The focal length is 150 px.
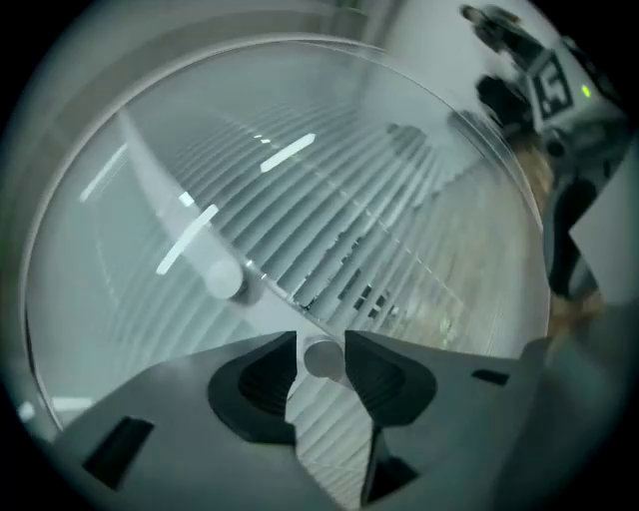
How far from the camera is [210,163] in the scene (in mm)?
171

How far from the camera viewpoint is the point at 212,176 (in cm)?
16.7

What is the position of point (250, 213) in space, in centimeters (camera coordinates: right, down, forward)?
(-8.3, -5.0, 16.4)

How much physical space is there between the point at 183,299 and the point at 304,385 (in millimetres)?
159

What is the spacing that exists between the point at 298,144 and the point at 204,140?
16.2 centimetres

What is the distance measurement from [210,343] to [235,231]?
4.98 inches

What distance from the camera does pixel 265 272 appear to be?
0.150 m

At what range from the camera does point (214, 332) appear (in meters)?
0.127

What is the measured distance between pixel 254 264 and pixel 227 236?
0.155 feet

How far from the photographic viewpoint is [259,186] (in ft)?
0.571

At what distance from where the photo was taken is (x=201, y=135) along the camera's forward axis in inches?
6.93

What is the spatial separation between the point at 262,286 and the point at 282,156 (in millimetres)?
183

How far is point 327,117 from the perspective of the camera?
22.7 centimetres

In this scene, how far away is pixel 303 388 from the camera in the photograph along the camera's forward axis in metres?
0.125

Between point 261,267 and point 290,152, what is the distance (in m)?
0.174

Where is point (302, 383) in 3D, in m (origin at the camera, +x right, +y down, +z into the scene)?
(-0.019, 0.131, 0.126)

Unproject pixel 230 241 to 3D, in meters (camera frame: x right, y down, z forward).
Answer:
(-0.099, -0.016, 0.151)

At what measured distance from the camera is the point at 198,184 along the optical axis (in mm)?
160
